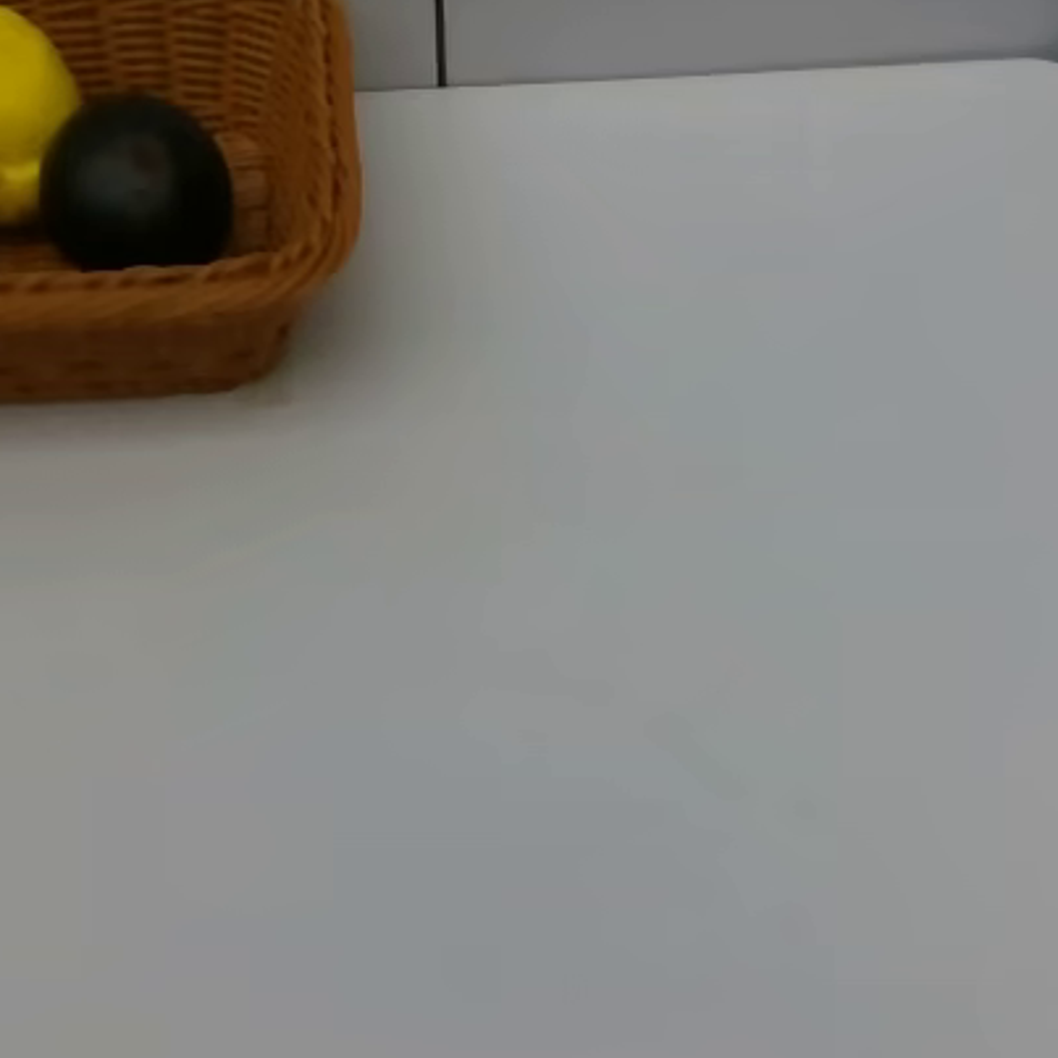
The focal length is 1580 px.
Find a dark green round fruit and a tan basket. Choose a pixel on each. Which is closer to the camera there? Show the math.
Dark green round fruit: at (137, 187), depth ~ 51.1 cm
Tan basket: at (242, 40), depth ~ 60.1 cm
Compare the depths: 51.1 < 60.1
Closer to the camera: dark green round fruit
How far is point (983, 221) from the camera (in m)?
0.594
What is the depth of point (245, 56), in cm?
60.4
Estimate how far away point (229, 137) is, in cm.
61.4
